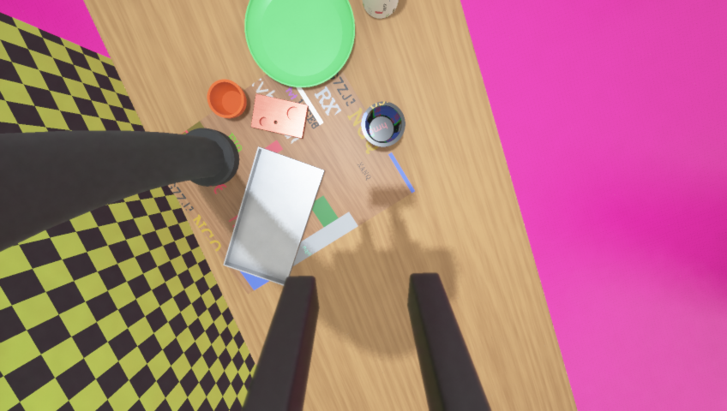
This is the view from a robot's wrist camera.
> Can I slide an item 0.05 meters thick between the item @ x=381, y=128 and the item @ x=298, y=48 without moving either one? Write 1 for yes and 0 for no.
1
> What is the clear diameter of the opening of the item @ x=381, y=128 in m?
0.05 meters
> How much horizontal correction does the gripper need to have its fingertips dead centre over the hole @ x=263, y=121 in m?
0.20 meters
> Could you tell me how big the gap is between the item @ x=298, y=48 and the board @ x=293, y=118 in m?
0.02 meters
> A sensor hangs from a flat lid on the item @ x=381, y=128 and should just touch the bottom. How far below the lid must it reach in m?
0.05 meters
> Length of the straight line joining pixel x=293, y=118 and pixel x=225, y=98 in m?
0.11 meters
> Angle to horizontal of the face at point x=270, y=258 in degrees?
0 deg
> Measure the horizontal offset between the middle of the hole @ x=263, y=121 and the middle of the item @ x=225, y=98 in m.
0.06 meters
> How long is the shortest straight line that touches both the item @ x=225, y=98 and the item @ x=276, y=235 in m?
0.05 meters
